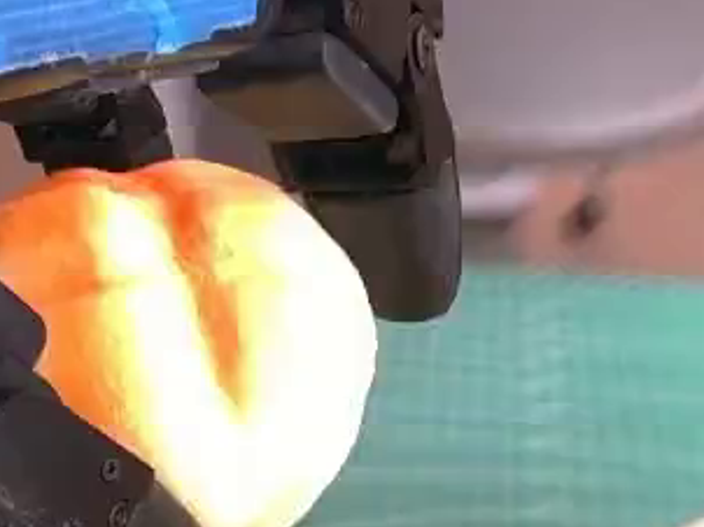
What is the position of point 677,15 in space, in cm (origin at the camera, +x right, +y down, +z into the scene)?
(24.4, -18.8, 71.3)

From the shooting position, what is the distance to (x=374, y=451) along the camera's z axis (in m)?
0.340

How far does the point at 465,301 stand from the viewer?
406 mm

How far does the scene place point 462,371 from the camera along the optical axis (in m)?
0.372

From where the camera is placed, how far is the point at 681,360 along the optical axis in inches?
14.91

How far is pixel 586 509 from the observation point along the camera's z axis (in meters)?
0.322

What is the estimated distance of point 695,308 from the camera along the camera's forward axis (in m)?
0.403

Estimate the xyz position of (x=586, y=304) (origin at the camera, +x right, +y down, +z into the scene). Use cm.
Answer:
(9.8, 1.7, 40.5)

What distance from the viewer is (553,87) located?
73.8 centimetres

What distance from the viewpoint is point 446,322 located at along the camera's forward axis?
395mm

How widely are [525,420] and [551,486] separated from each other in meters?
0.030
